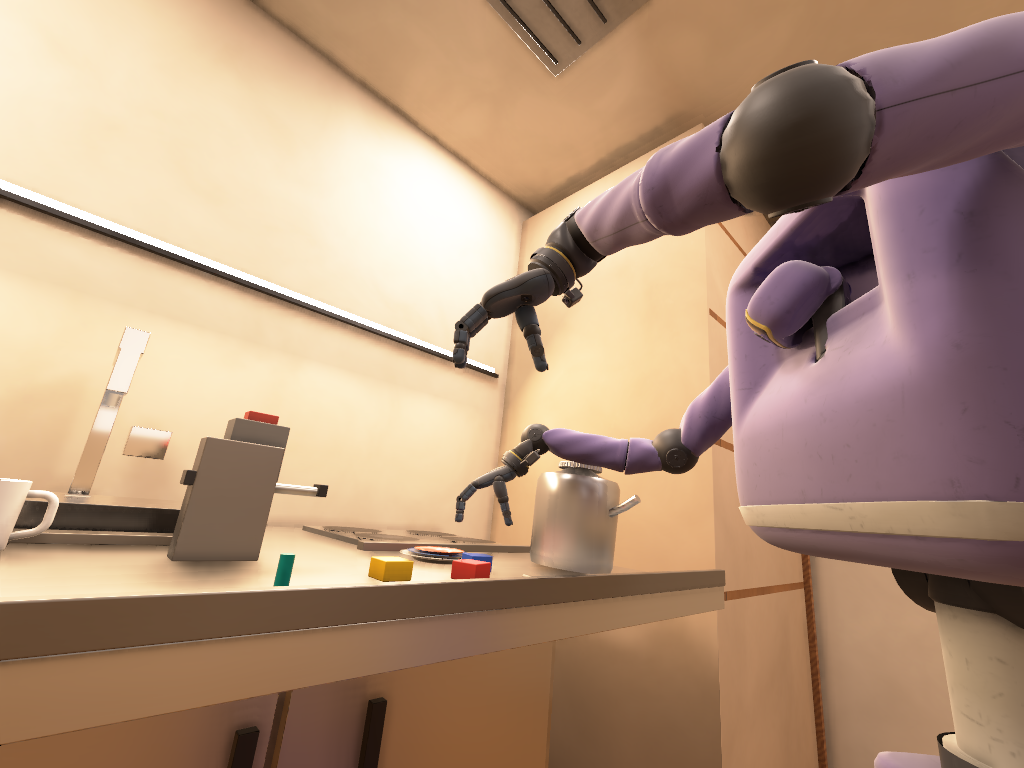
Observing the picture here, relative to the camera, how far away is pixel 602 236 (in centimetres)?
48.2

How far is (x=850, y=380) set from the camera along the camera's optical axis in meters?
0.428

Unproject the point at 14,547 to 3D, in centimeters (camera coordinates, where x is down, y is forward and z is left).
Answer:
(24.1, 64.7, 73.3)

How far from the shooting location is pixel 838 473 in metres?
0.431

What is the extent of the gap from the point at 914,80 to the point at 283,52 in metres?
2.067

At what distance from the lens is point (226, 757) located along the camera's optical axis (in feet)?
2.203

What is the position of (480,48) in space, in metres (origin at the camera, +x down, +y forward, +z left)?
(-1.282, 1.679, 0.120)

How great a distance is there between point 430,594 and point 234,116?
175.4cm

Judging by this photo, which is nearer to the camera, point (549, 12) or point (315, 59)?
point (549, 12)

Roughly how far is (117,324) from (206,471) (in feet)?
2.782

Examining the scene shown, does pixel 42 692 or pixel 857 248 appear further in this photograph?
pixel 857 248

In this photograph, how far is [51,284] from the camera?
1.136m

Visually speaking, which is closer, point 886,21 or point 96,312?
point 96,312

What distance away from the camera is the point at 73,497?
85.7 cm

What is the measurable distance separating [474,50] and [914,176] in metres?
1.783

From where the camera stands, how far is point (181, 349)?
1310 mm

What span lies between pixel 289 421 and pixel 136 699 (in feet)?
4.177

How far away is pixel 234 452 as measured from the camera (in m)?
0.734

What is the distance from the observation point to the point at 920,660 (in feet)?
5.318

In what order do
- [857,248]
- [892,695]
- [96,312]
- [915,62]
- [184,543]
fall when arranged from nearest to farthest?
1. [915,62]
2. [857,248]
3. [184,543]
4. [96,312]
5. [892,695]

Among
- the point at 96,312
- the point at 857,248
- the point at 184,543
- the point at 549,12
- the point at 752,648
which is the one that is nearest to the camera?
the point at 857,248

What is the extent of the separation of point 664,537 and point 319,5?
2227 mm

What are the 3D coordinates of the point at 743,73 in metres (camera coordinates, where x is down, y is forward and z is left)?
(-1.184, 1.675, -0.883)
